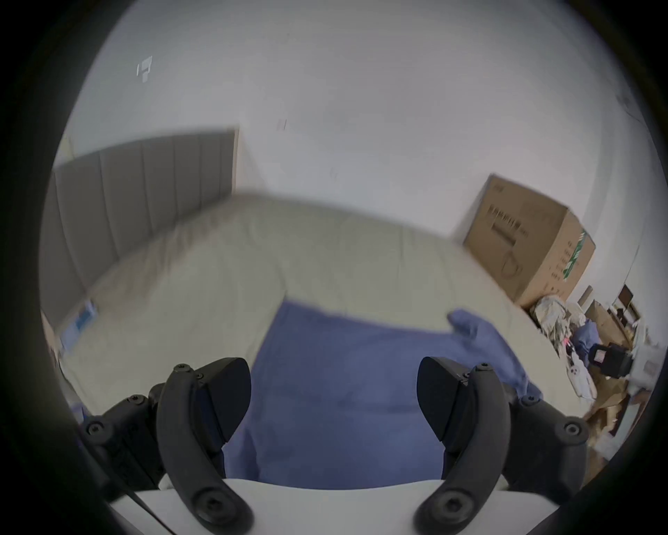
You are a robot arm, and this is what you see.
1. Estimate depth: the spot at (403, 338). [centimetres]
~40.3 centimetres
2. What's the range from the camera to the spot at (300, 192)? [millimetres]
~1072 millimetres
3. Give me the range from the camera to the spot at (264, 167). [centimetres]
~99.8 centimetres
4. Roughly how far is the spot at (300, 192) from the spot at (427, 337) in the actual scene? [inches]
~38.7 inches
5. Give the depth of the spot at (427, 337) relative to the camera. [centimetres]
~41.5 centimetres
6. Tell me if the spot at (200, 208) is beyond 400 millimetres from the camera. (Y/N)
Y
